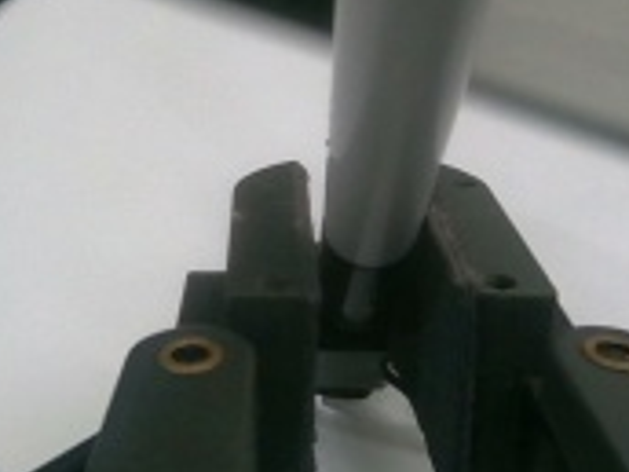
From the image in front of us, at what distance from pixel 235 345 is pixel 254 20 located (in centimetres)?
11.1

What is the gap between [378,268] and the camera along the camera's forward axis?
9.0 centimetres

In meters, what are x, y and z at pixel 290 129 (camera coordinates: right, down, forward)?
(-0.005, -0.020, 0.151)

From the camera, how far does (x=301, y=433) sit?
0.080 m

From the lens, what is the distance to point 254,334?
0.254 feet

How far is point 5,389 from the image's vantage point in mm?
145

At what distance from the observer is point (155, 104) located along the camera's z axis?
16.7 cm

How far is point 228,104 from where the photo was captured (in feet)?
0.524

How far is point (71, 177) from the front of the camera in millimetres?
165

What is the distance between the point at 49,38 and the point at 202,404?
0.488 feet

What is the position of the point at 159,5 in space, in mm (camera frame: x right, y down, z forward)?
(-36, -54, 180)

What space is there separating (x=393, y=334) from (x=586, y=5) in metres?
1.523

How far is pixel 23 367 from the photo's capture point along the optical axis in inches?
5.76

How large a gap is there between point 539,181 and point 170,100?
0.078m

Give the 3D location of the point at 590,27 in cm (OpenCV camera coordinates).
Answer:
(51.4, -39.1, 148.2)

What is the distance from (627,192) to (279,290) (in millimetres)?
70

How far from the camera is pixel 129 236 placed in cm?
15.2
